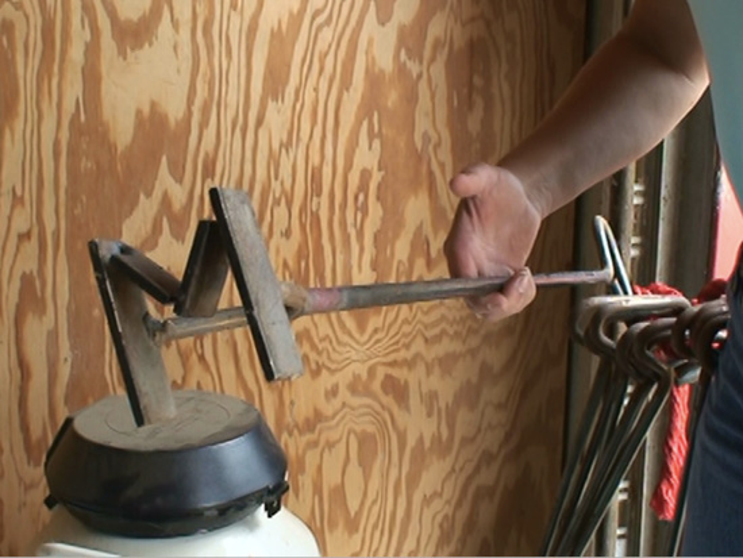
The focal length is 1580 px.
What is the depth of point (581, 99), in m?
1.849
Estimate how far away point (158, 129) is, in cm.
216.0
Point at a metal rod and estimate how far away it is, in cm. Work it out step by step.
Position in the image: (366, 300)
Edges: (147, 328), (609, 268)
Apparent size = sqrt((609 - 147)**2 + (328 - 268)**2) = 466 px
Real size ~ 46.0 cm
Distance = focal length * real size / apparent size = 1580 * 46.0 / 466 = 156.0 cm
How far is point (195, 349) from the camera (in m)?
2.249
